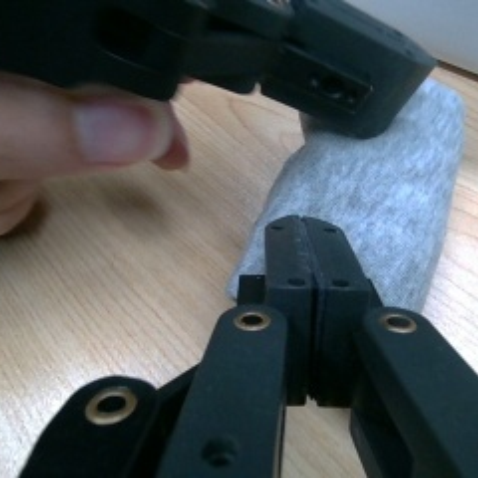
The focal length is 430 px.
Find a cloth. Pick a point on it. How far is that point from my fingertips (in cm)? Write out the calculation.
Where the fingertips would meet: at (298, 264), depth ≈ 11.2 cm
Cloth: at (381, 210), depth ≈ 9.9 cm
Forward = object depth - fingertip depth = 9.9 - 11.2 = -1.3 cm
Right of the fingertips ≈ 1.8 cm
Down from the fingertips ≈ -1.3 cm
Total distance = √(forward² + right² + down²) = √((-1.3)² + 1.8² + (-1.3)²) = 2.6 cm
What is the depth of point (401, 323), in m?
0.071
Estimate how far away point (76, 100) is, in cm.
8.3
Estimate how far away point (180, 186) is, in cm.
15.7
